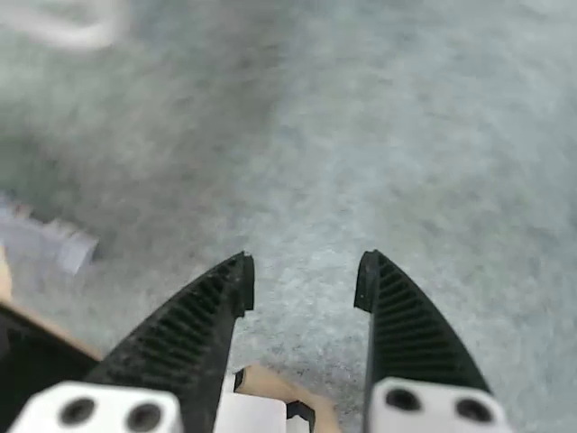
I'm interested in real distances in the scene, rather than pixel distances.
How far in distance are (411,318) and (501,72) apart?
129 mm

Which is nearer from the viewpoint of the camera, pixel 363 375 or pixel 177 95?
pixel 177 95

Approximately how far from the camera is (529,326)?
21.3cm

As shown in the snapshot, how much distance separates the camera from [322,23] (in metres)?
0.172

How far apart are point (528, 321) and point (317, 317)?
108 millimetres

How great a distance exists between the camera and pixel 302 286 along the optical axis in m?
0.211

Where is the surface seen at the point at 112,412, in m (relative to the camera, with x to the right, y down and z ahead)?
(-0.030, 0.035, 0.071)

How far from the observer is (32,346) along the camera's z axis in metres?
0.218

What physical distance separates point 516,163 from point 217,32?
14.5cm

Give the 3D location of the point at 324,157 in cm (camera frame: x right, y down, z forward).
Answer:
(1.9, -2.6, 18.9)

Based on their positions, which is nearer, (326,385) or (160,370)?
(160,370)

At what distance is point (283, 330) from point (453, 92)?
143 millimetres

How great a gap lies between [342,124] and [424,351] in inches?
4.64

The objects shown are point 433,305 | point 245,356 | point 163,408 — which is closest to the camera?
point 163,408

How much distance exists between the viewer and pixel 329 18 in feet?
0.561

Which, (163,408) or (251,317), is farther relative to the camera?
(251,317)

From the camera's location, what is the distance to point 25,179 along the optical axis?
0.196 metres

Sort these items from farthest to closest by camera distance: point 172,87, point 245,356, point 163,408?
point 245,356 > point 172,87 > point 163,408

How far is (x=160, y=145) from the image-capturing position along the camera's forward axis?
0.621ft

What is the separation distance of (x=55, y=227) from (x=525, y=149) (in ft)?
0.737

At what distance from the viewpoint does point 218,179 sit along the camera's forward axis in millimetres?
194

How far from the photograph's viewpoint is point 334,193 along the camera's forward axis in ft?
0.638

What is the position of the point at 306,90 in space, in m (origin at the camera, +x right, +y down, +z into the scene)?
(0.010, -0.054, 0.180)
